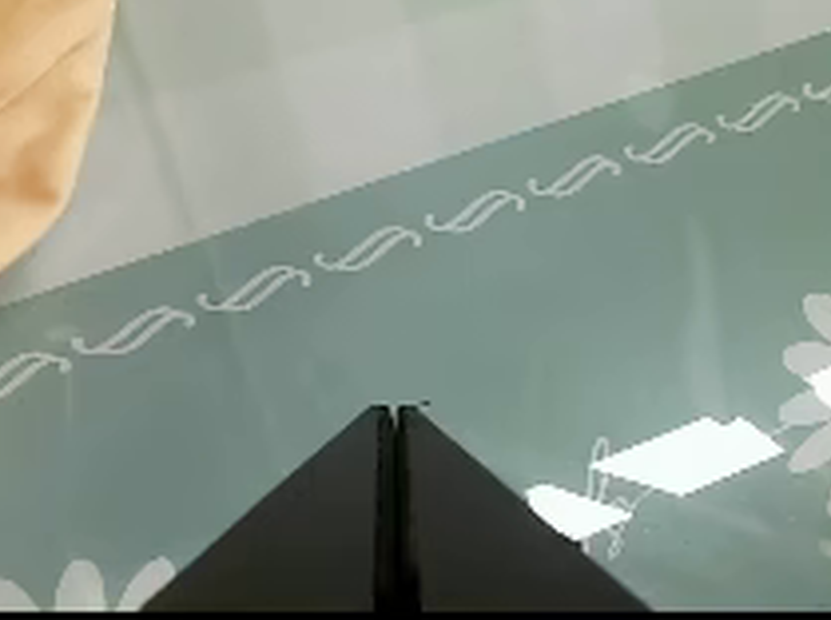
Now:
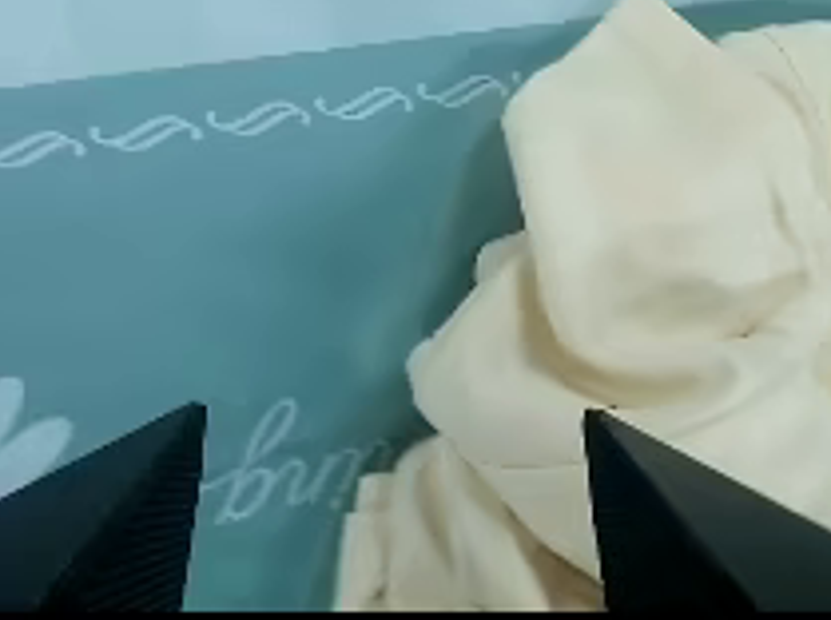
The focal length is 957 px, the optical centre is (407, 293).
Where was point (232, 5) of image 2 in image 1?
[354, 153]
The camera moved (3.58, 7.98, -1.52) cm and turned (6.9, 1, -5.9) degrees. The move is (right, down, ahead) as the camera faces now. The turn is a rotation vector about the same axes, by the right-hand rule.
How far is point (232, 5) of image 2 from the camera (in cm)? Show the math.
Match in image 1: (354, 153)
Lens distortion: small
Without the rotation = (354, 153) rotated by (-6.9, -1, 5.9) degrees = (347, 263)
Shift in y = 263 − 5 = 258 px
Pixels from centre = 263 − 293 = -30 px
Depth = (focal length × move down − pixels from centre × move ahead) ÷ shift = (957 × 7.98 − (-30) × (-1.52)) ÷ 258 = (7636.86 − 45.6) ÷ 258 = 7591.26 ÷ 258 = 29.4 cm
